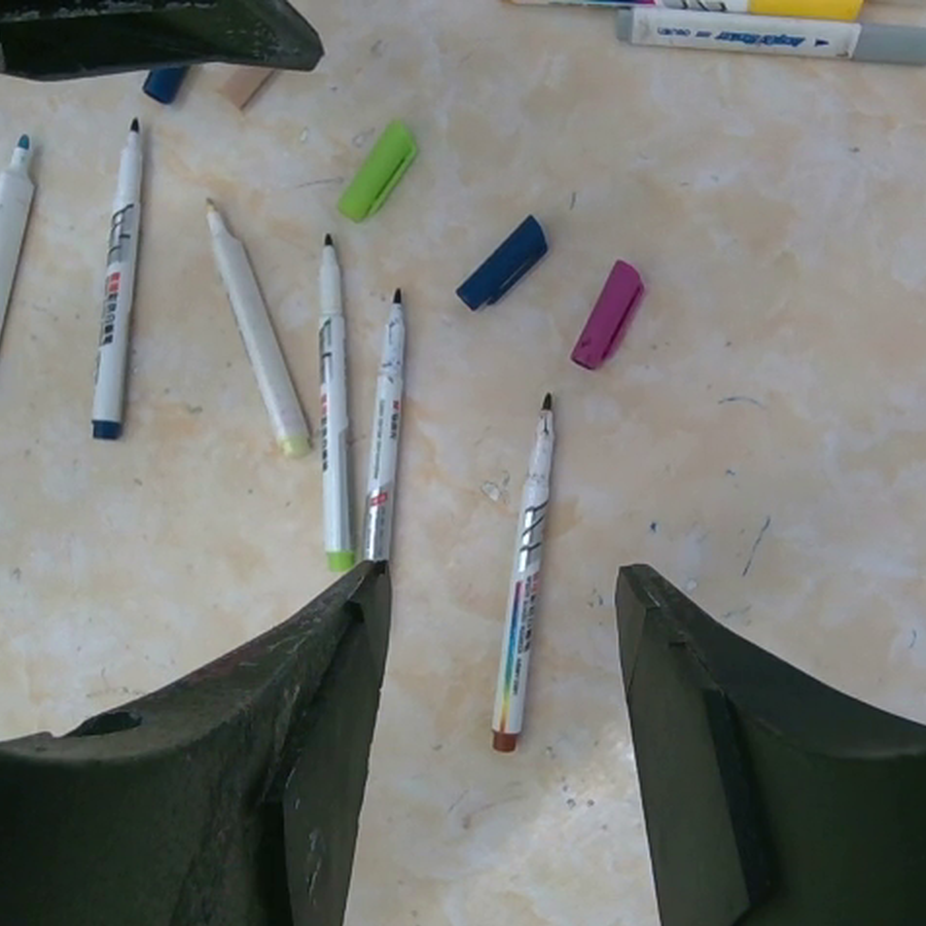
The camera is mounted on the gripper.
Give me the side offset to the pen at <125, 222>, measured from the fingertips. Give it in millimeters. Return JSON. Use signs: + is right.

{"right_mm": -160}

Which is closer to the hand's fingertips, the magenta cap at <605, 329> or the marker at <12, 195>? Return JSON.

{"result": "magenta cap"}

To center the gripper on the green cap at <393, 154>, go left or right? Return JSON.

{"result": "left"}

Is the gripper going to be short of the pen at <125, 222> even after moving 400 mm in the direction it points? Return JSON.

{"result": false}

